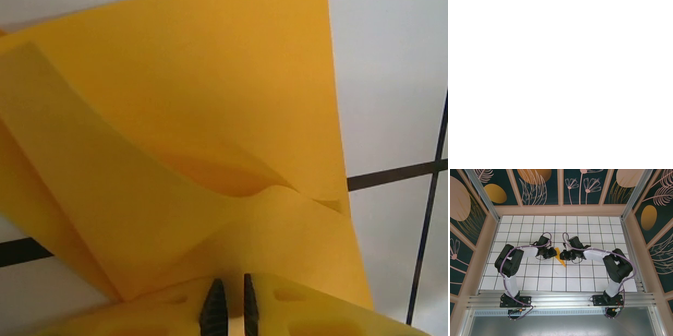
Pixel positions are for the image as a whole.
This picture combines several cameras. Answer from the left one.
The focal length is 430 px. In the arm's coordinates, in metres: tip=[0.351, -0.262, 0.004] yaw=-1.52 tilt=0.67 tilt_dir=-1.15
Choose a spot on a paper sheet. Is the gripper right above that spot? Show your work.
Paper sheet: pixel (204, 121)
Going straight down, the gripper lands at: (229, 291)
Offset right in the image ≈ -0.006 m
Offset up in the image ≈ 0.039 m
Image right, in the arm's axes = (cos(yaw), sin(yaw)) = (cos(-1.52), sin(-1.52)) = (0.051, -0.999)
Image up, in the arm's axes = (-sin(yaw), cos(yaw)) = (0.999, 0.051)
Move = offset right · image right + offset up · image up = -0.006 · (0.051, -0.999) + 0.039 · (0.999, 0.051) = (0.039, 0.008) m
New position = tip + move = (0.351, -0.262) + (0.039, 0.008) = (0.390, -0.254) m
Length of the move = √(0.039² + 0.008²) = 0.040 m
Lined up (within 0.02 m)? 0.040 ≥ 0.02, so no
